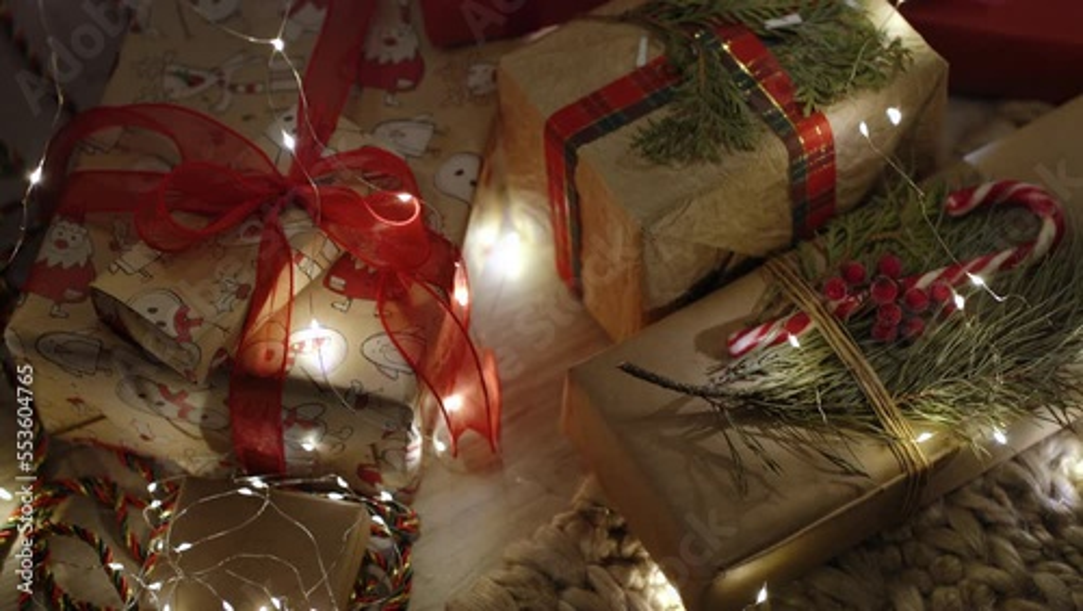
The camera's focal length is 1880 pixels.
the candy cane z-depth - 70.1 centimetres
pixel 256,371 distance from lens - 69.6 centimetres
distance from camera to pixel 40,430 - 75.3 centimetres
